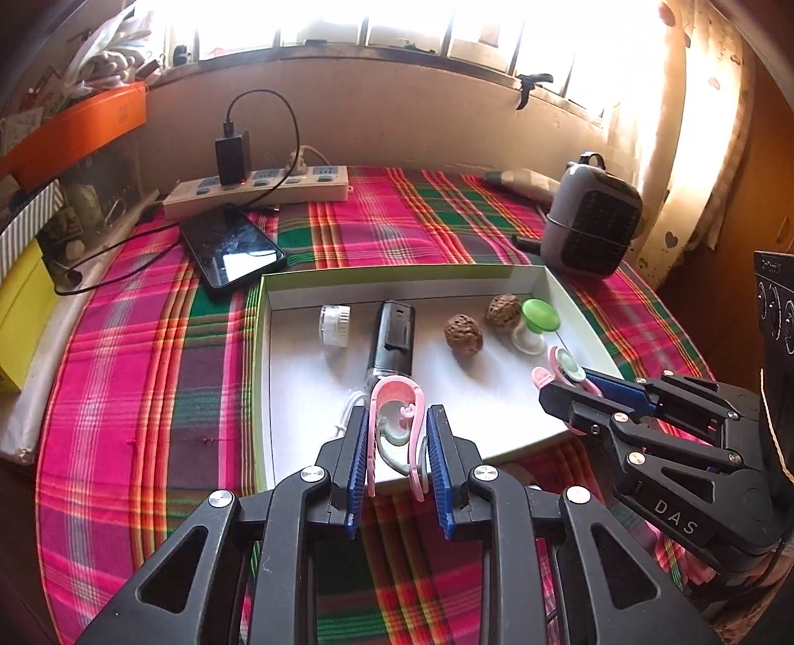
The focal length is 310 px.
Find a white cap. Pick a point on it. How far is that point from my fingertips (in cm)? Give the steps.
Where the fingertips would meet: pixel (396, 417), depth ≈ 13.1 cm
White cap: pixel (335, 316), depth ≈ 18.9 cm
Forward = object depth - fingertip depth = 18.9 - 13.1 = 5.8 cm
Right of the fingertips ≈ -3.9 cm
Down from the fingertips ≈ -4.8 cm
Total distance = √(forward² + right² + down²) = √(5.8² + (-3.9)² + (-4.8)²) = 8.5 cm
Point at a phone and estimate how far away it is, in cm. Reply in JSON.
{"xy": [230, 249], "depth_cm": 25.2}
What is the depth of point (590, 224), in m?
0.26
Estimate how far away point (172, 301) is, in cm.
21.3
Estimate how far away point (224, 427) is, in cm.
15.8
